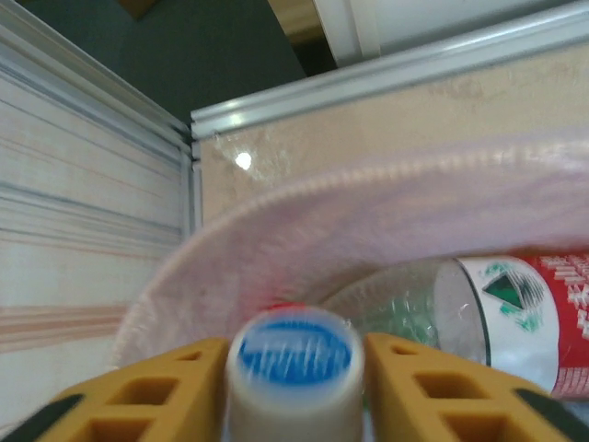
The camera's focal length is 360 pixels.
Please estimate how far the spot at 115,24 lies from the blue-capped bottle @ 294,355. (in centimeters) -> 203.1 cm
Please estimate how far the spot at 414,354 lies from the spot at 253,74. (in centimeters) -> 139.6 cm
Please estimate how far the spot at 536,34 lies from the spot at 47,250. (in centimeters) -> 52.8 cm
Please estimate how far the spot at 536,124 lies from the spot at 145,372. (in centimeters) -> 41.0 cm
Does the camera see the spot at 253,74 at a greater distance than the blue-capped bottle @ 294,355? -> yes
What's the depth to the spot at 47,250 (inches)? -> 12.8 in
